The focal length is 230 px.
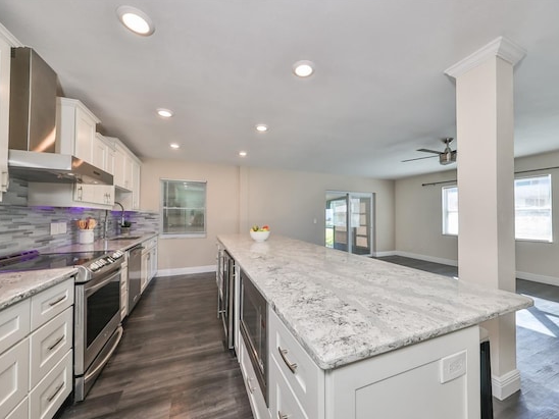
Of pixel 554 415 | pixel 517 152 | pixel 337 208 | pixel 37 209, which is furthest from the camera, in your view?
pixel 337 208

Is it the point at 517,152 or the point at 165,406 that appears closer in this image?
the point at 165,406

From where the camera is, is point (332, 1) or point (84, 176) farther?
point (84, 176)

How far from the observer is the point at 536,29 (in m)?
1.37

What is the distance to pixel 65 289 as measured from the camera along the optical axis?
1506mm

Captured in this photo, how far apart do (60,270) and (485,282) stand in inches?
109

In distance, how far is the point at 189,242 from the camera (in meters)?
4.94

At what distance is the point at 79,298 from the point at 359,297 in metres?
1.83

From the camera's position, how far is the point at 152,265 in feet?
13.7

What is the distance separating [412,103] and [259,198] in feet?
12.4

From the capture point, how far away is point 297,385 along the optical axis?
0.77m

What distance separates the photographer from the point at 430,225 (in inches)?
240

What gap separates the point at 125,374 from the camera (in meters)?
1.83

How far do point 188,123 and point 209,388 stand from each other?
8.86 ft

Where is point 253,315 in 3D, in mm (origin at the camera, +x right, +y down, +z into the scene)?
(-152, 631, 1373)

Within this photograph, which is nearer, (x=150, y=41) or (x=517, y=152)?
(x=150, y=41)

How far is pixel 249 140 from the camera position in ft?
11.4

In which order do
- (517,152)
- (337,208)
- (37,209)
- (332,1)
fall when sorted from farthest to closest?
(337,208)
(517,152)
(37,209)
(332,1)

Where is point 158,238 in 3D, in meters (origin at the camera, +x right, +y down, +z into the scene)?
(-2.43, 0.58, 4.71)

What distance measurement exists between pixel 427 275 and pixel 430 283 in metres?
0.17

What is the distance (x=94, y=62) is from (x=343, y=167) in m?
4.68

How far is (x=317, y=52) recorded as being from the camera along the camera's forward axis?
159 centimetres

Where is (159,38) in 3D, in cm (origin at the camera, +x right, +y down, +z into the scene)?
(-75, -107, 147)
